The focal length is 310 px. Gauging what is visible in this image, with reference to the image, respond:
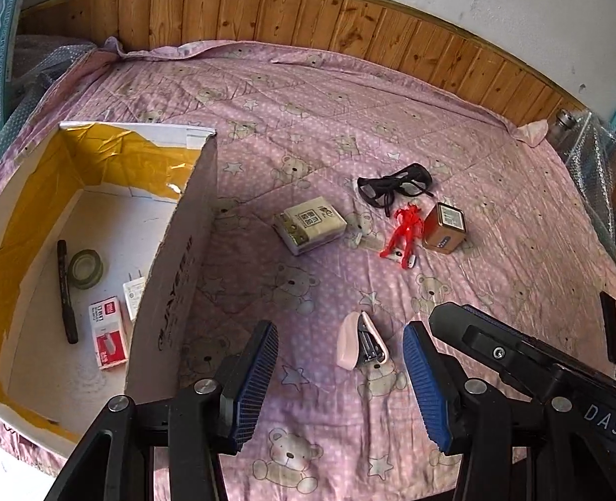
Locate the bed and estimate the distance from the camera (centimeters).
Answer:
[489,269], 41.2 centimeters

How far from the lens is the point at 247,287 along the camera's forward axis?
0.330m

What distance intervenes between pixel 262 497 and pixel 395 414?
6.18 inches

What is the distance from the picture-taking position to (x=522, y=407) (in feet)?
0.205

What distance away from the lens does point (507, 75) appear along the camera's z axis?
62.0cm

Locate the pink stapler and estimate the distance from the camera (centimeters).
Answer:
(362,346), 29.6 centimeters

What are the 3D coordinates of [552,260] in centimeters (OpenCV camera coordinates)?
(47.3, 2.0, 46.0)

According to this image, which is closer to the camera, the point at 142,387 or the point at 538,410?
the point at 538,410

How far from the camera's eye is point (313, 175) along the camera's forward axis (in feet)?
1.462

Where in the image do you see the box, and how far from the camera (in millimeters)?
(181, 259), 246 millimeters

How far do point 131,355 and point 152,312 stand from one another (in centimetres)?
4.1

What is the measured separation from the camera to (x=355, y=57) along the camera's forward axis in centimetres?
63.5

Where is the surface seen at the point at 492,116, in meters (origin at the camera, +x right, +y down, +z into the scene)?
(0.535, -0.399, 0.723)

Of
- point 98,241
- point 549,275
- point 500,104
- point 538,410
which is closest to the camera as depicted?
point 538,410

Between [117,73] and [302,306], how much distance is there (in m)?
0.661

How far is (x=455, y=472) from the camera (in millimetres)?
237

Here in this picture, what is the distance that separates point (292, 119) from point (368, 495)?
56.5cm

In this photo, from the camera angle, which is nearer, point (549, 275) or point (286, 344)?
point (286, 344)

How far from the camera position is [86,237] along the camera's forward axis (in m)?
0.314

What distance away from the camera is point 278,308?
1.060ft
